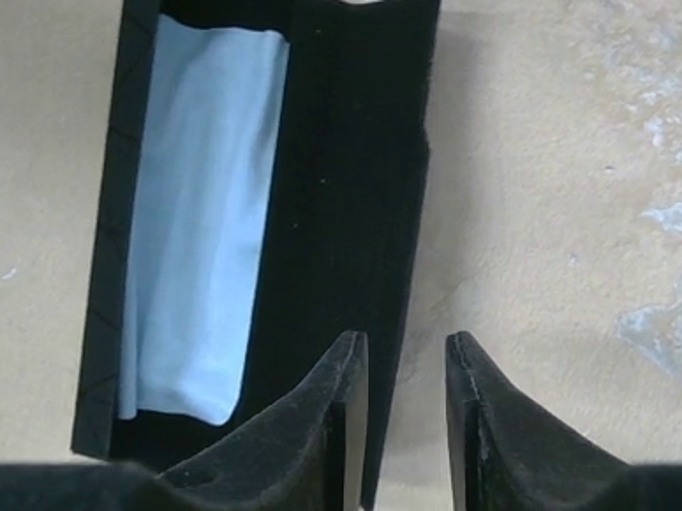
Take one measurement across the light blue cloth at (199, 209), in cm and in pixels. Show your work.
Actual span ≈ 13.3 cm
Opposite edges: (172, 412), (225, 28)
Apparent span = √((225 - 172)² + (412 - 28)²) = 388 px
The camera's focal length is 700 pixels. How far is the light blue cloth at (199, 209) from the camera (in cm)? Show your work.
Distance from the camera = focal length × actual span / apparent span = 700 × 13.3 / 388 = 24.0 cm
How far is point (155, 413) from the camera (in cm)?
23.6
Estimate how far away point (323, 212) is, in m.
0.231
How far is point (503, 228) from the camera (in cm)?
23.2
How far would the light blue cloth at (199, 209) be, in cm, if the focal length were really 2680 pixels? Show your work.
Distance from the camera = focal length × actual span / apparent span = 2680 × 13.3 / 388 = 91.9 cm
